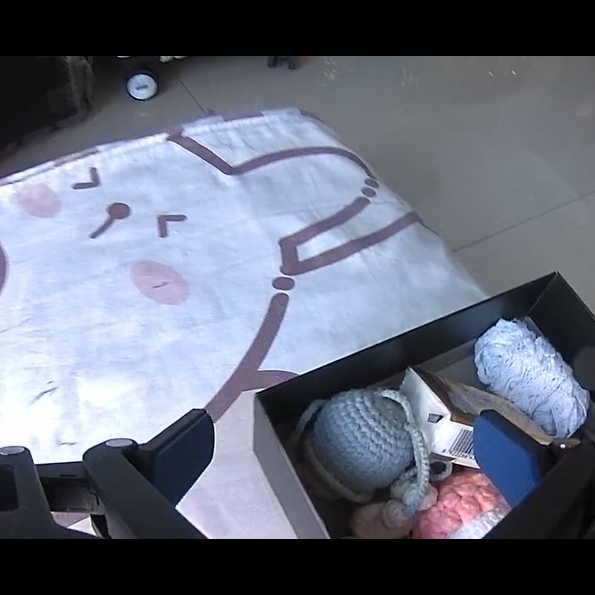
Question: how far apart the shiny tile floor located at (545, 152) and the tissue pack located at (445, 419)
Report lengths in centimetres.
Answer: Roughly 76.7 cm.

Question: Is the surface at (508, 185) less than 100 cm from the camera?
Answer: Yes.

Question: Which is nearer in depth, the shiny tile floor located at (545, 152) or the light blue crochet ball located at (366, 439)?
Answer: The light blue crochet ball.

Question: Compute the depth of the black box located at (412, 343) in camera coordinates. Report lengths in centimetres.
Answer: Roughly 24.5 cm.

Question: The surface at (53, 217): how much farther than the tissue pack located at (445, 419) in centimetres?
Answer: Roughly 14.0 cm.

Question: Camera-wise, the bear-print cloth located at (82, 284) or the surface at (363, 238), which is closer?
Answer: The bear-print cloth located at (82, 284).

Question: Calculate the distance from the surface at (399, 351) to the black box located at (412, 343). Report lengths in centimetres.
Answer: Roughly 0.8 cm.

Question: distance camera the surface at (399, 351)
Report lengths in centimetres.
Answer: Roughly 24.4 cm.

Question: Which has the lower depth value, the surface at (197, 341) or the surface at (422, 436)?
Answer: The surface at (422, 436).

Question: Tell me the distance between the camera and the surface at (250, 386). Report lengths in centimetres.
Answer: Roughly 28.2 cm.

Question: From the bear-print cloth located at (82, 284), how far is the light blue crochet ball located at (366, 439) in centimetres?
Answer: Roughly 21.8 cm.

